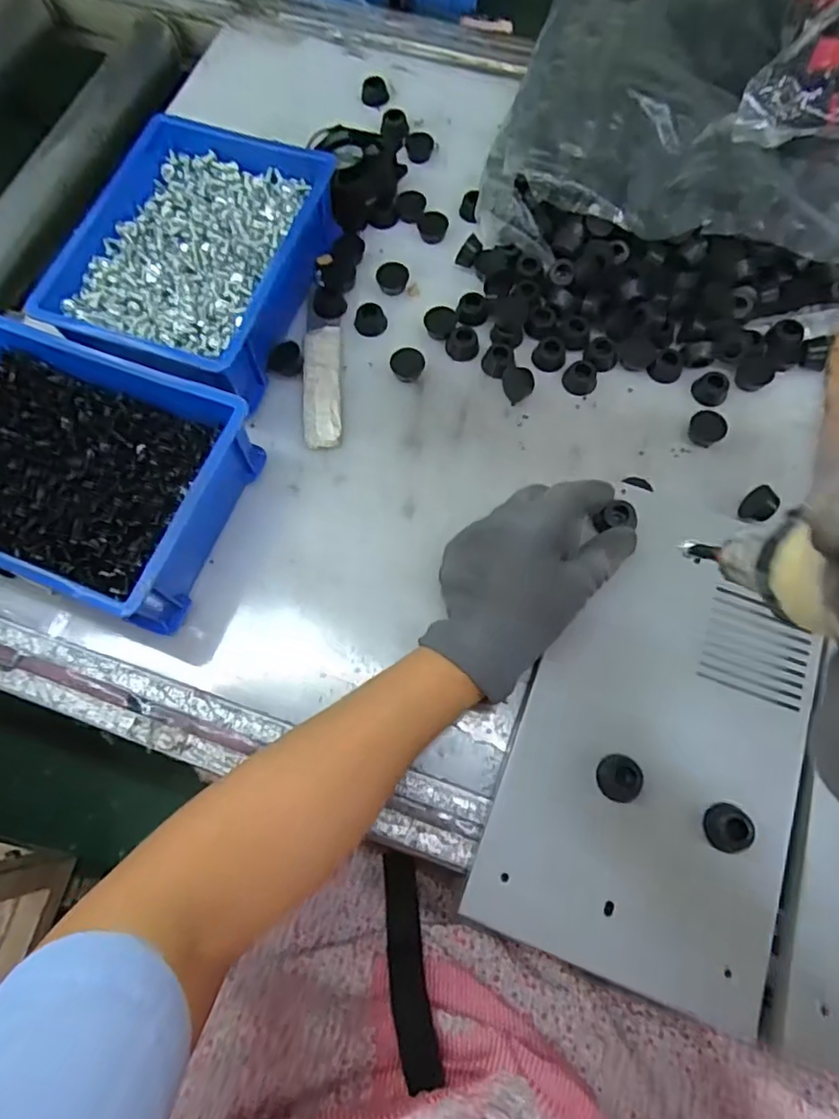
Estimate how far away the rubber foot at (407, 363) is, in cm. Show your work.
Edges: (389, 365), (425, 365)
Real size ≈ 2.7 cm
Size in pixels = 425 - 389 = 36 px
Focal length ≈ 600 px
Distance = focal length · real size / size in pixels = 600 · 2.7 / 36 = 45.0 cm
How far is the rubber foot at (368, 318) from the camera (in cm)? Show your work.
Edges: (370, 302), (370, 337)
Real size ≈ 2.7 cm
Size in pixels = 337 - 302 = 35 px
Distance = focal length · real size / size in pixels = 600 · 2.7 / 35 = 46.3 cm
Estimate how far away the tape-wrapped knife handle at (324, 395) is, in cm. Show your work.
Edges: (322, 326), (321, 449)
Real size ≈ 8.9 cm
Size in pixels = √((322 - 321)² + (449 - 326)²) = 123 px
Distance = focal length · real size / size in pixels = 600 · 8.9 / 123 = 43.4 cm
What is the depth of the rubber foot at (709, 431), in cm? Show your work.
Edges: (688, 429), (727, 429)
Real size ≈ 2.8 cm
Size in pixels = 727 - 688 = 39 px
Distance = focal length · real size / size in pixels = 600 · 2.8 / 39 = 43.1 cm
